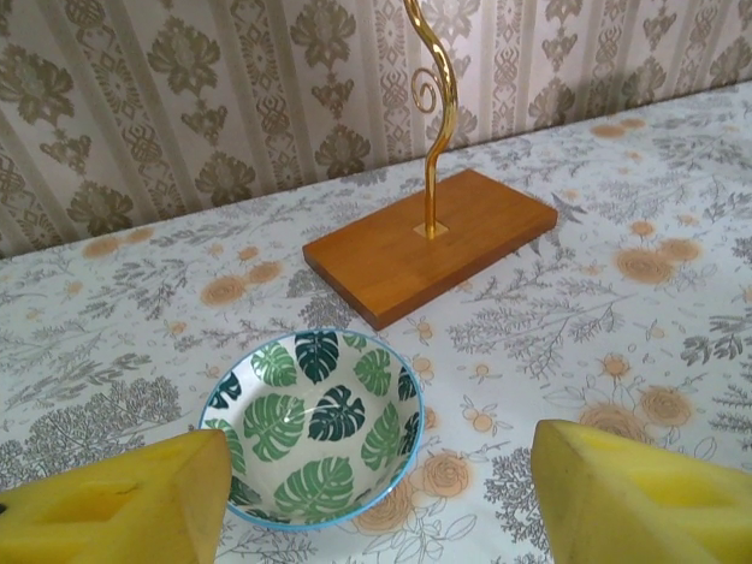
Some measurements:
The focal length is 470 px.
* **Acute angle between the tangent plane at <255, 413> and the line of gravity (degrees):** 23
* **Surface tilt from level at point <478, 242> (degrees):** 2
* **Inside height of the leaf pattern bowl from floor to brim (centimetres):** 4.5
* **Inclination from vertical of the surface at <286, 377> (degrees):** 21
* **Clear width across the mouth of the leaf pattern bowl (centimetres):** 11.3
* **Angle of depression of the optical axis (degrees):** 41
